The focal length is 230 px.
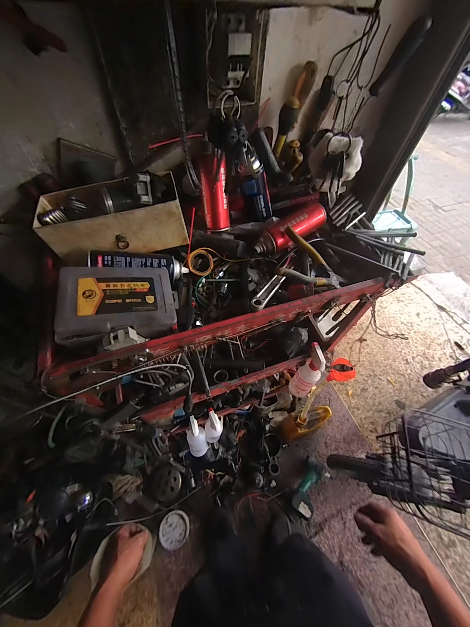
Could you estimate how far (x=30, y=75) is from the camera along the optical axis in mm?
351

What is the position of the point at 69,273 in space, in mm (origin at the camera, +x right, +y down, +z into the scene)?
(-255, -62, 357)

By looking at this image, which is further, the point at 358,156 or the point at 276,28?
the point at 276,28

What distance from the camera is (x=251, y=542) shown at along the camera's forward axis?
1.00 metres

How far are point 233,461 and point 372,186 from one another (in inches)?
49.20

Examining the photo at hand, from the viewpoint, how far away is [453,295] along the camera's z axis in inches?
73.56

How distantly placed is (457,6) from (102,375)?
86.7 centimetres

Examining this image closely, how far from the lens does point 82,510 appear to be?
86.9 cm

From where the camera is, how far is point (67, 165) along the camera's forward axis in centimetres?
42.8

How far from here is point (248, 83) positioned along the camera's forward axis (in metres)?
0.39

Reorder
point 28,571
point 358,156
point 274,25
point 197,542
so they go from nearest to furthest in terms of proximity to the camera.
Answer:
point 358,156 < point 274,25 < point 28,571 < point 197,542

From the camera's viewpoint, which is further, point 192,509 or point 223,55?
point 192,509

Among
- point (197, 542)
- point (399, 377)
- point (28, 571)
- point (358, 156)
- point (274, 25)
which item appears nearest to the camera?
point (358, 156)

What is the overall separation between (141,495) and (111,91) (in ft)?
4.50

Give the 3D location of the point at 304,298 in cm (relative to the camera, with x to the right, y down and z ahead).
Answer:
(13.3, -2.8, 44.0)

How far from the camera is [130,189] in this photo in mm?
384

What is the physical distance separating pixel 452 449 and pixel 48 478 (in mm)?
1456

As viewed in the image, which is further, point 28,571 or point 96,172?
point 28,571

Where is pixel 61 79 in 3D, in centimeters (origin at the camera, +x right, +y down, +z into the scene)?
(-27.2, -36.6, 36.3)

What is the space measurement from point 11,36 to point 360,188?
744mm

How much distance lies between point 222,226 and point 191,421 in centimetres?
70.2

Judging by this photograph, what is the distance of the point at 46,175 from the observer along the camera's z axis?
0.44m

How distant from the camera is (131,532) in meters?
0.48
